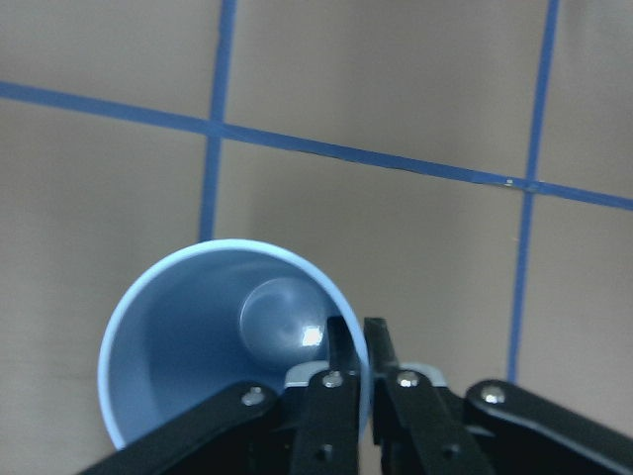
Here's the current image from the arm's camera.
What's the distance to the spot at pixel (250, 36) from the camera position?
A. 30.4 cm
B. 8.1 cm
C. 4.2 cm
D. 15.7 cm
A
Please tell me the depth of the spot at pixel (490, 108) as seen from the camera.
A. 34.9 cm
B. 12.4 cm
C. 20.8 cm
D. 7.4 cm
A
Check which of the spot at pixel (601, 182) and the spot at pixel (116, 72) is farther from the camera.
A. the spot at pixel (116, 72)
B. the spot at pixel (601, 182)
B
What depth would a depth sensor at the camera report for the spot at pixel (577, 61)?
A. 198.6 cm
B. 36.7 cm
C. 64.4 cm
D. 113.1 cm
B
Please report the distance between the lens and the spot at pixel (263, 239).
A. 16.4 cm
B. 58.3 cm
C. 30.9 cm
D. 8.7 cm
C
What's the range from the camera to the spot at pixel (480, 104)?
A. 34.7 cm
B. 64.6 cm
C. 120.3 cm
A
